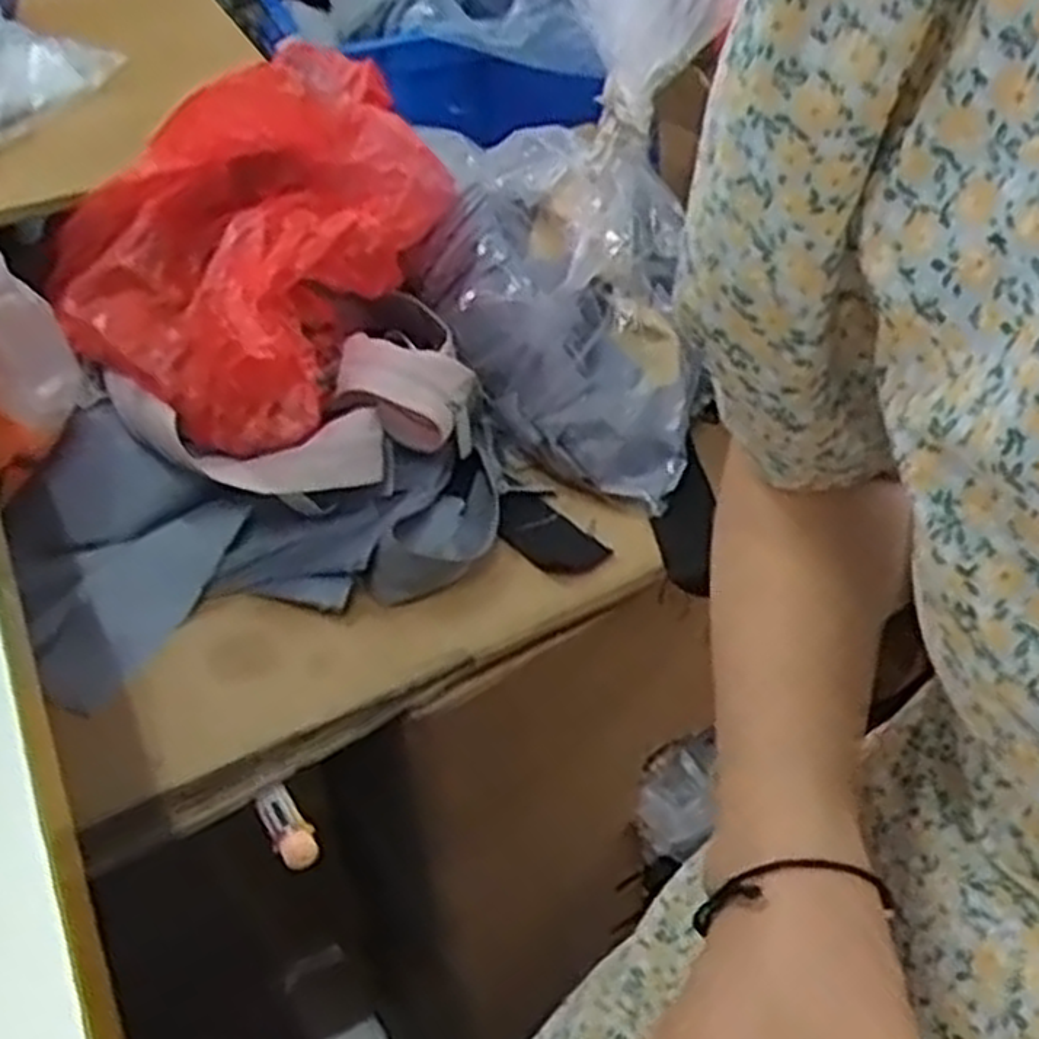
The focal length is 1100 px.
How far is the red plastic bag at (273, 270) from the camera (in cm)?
64.2
